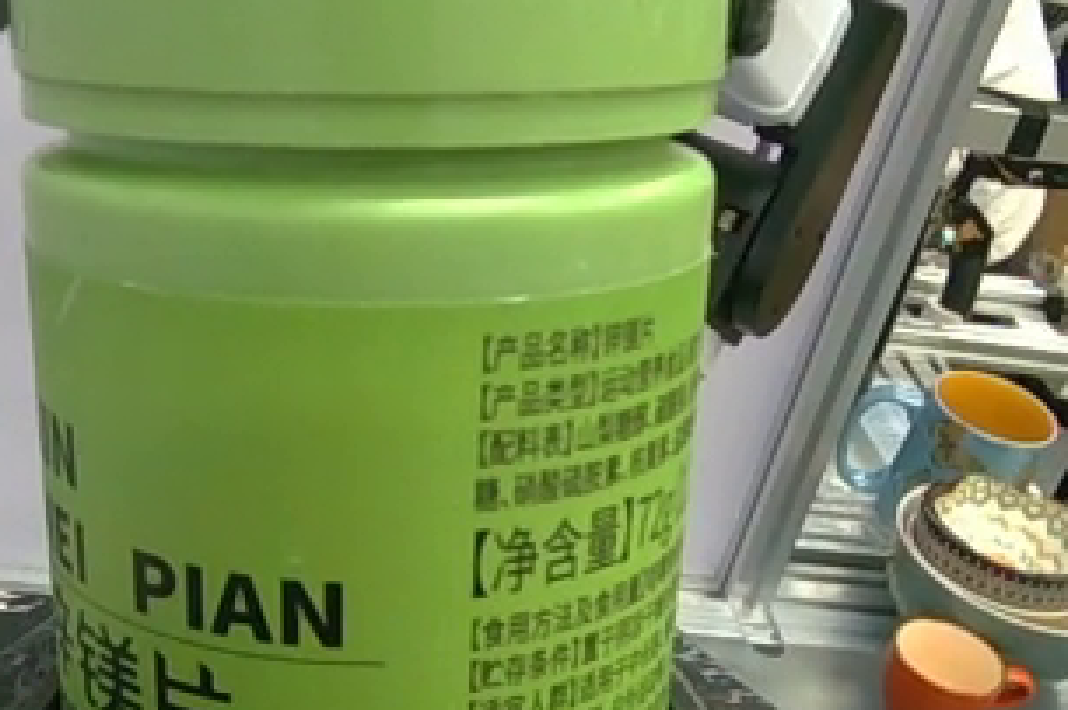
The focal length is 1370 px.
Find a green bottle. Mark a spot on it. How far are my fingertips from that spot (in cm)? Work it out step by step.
Where the fingertips would meet: pixel (361, 630), depth ~ 14.9 cm
Green bottle: pixel (369, 57), depth ~ 7.4 cm
Ahead = object depth - fingertip depth = 7.4 - 14.9 = -7.5 cm
Right of the fingertips ~ 0.1 cm
Down from the fingertips ~ -4.1 cm
Total distance = sqrt(ahead**2 + right**2 + down**2) = sqrt((-7.5)**2 + 0.1**2 + (-4.1)**2) = 8.5 cm
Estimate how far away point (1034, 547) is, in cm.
82.0
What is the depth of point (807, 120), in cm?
48.5
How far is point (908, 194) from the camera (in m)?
0.758
